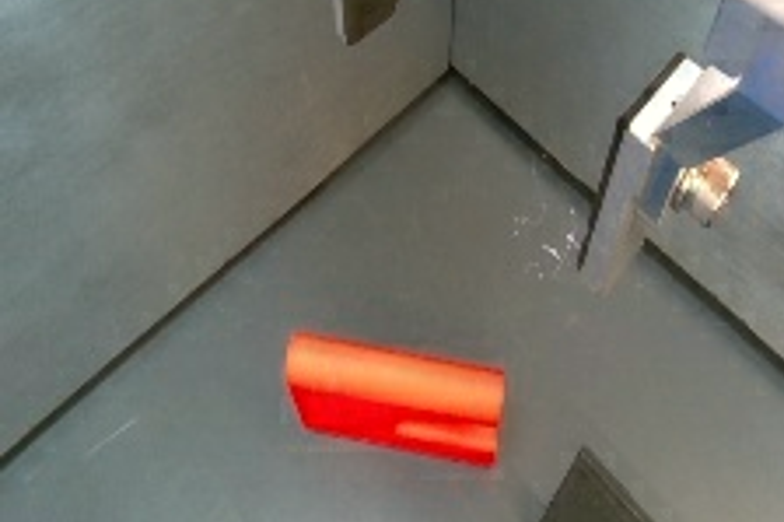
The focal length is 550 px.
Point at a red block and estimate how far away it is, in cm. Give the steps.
Location: (344, 387)
Edge pixels: (289, 380), (499, 418)
Size in pixels = sqrt((499 - 289)**2 + (418 - 380)**2) = 213 px
Actual size ~ 9.7 cm
Distance from the camera = focal length * actual size / size in pixels = 550 * 9.7 / 213 = 25.0 cm
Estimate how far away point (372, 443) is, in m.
0.287
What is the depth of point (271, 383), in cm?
30.3
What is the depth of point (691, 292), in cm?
33.0
